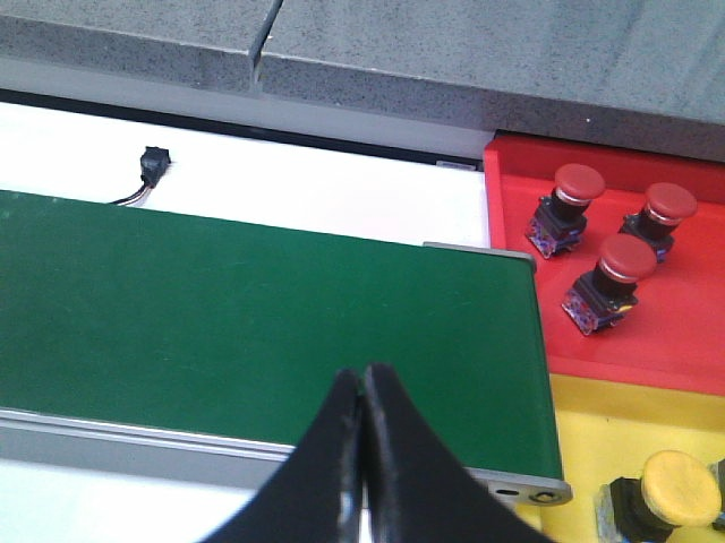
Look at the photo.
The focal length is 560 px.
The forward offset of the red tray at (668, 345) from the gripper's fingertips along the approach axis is 279 mm.
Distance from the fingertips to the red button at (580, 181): 363 mm.
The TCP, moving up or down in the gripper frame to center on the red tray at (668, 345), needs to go 140 mm down.
